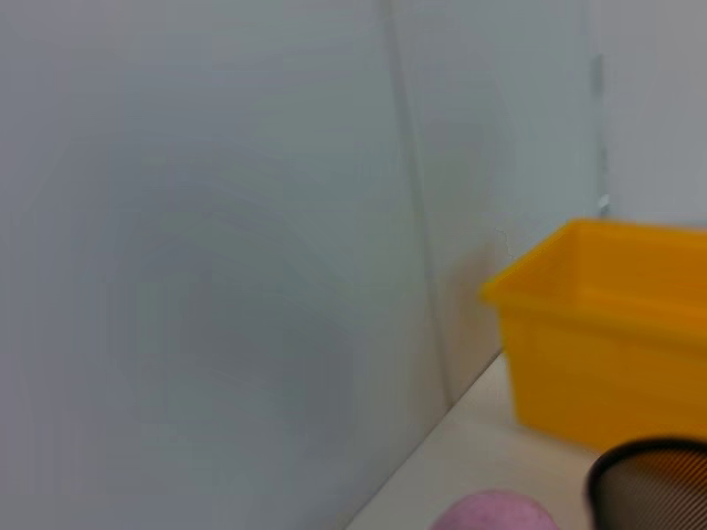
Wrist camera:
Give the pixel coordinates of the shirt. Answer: no shirt visible
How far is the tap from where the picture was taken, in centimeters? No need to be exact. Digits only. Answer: not in frame
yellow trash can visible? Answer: yes
